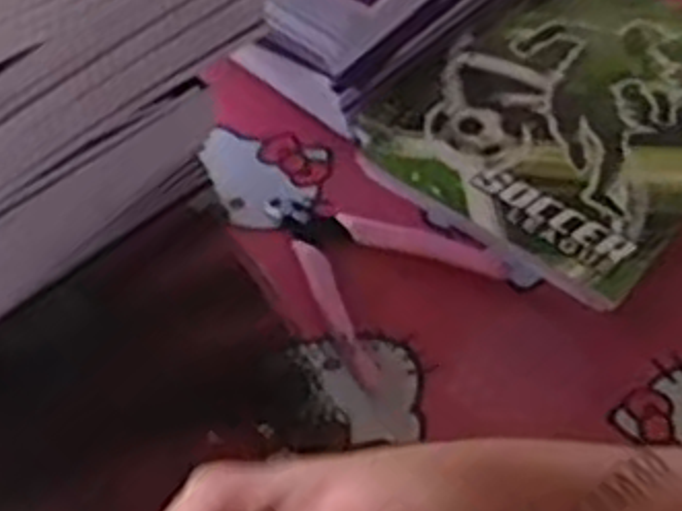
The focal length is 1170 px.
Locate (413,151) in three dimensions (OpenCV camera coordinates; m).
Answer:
(0.037, -0.053, 0.600)

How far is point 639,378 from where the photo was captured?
1.888 feet

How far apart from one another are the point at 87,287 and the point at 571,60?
0.286 m

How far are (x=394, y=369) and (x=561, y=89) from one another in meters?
0.181

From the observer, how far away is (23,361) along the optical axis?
1.872 ft

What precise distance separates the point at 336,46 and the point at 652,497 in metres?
0.296

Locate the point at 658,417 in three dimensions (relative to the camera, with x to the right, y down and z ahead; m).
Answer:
(0.149, 0.076, 0.563)

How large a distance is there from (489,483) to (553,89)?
1.075 feet

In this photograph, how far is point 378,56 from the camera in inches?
25.05

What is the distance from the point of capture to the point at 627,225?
576 mm

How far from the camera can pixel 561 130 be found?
613 millimetres

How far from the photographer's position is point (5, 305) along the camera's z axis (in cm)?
55.4

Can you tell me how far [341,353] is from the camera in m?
0.568

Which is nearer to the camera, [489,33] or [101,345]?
[101,345]

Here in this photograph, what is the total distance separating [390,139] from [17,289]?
20.2 centimetres

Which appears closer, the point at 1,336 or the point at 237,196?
the point at 1,336

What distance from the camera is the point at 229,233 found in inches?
24.14

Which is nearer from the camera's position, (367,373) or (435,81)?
(367,373)

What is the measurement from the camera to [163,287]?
606 millimetres

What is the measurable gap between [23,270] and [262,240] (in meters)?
0.126

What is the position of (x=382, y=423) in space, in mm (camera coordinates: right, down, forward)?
(19, 79, 552)
